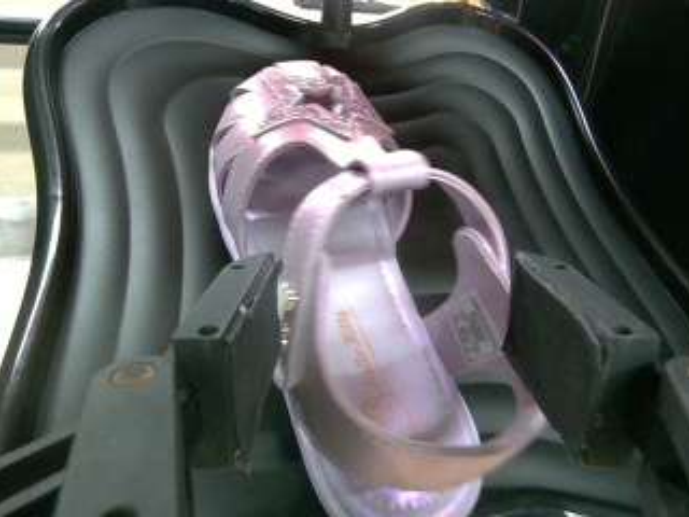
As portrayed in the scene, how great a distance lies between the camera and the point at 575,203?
239mm

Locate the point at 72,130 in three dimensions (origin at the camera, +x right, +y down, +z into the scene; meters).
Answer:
(-0.116, -0.055, 0.199)

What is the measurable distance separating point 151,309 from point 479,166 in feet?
0.560

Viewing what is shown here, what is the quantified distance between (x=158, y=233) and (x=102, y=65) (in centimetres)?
9.7

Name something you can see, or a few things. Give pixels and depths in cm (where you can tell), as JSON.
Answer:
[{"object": "sandal", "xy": [356, 324]}, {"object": "shelf", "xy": [106, 162], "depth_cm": 19.4}]

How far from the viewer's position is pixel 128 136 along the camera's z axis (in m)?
0.204

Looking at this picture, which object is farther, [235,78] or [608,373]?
[235,78]

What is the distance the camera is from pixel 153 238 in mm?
182

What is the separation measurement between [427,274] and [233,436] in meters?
0.136

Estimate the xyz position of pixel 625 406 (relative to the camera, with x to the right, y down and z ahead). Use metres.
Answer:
(0.044, 0.023, 0.071)

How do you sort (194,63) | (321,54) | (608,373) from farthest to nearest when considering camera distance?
(321,54)
(194,63)
(608,373)

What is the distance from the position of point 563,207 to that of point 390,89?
11.1 cm

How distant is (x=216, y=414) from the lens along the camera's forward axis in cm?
7.5

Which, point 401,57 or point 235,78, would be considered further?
point 401,57

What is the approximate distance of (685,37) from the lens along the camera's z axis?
1.061 metres

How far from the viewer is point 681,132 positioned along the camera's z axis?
3.565 ft

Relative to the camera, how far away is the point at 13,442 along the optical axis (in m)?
0.131

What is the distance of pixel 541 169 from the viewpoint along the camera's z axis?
249 millimetres
